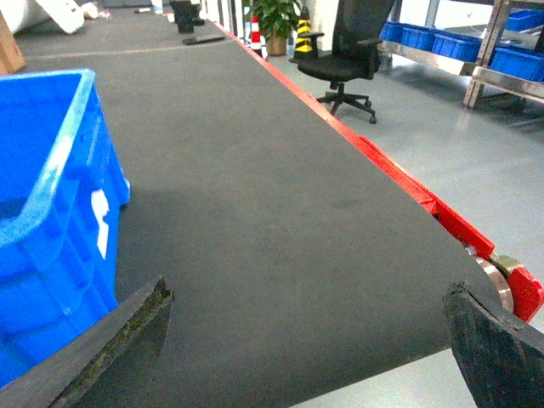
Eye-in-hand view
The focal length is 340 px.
In this photo, of the spot at pixel x=484, y=318 and the spot at pixel x=212, y=211, the more distant one is the spot at pixel x=212, y=211.
The vector from the spot at pixel x=68, y=364 to the red edge strip at x=408, y=191 has a length of 51.5 cm.
The distance from the camera to the red edge strip at x=408, y=191 is 51.8 cm.
The actual distance between the spot at pixel x=484, y=318 and the spot at pixel x=129, y=347 is close to 8.6 cm.
